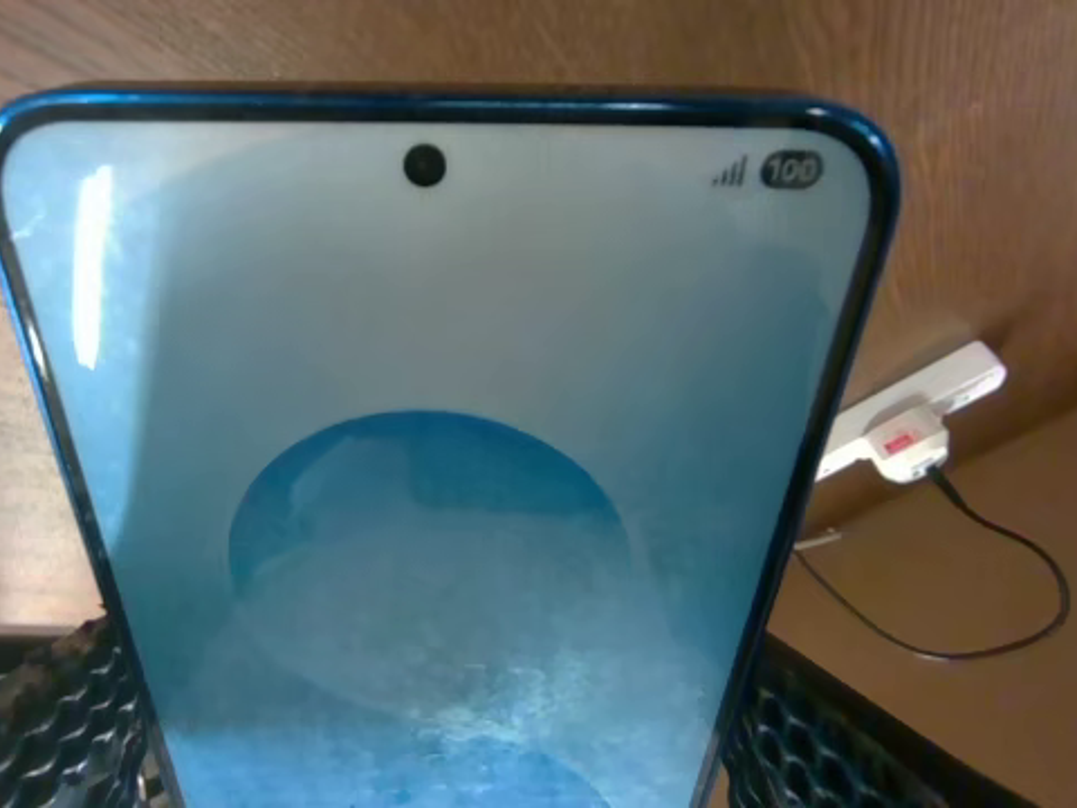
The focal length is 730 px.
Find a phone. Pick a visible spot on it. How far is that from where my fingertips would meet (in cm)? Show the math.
Where the fingertips would meet: pixel (441, 662), depth ≈ 9.5 cm
Phone: pixel (438, 333), depth ≈ 6.7 cm
Ahead = object depth - fingertip depth = 6.7 - 9.5 = -2.8 cm
Right of the fingertips ≈ 0.0 cm
Down from the fingertips ≈ -4.0 cm
Distance = sqrt(ahead^2 + right^2 + down^2) = sqrt((-2.8)^2 + 0.0^2 + (-4.0)^2) = 4.9 cm
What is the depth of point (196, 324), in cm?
6.7
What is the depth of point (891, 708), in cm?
80.4
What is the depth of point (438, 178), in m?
0.061
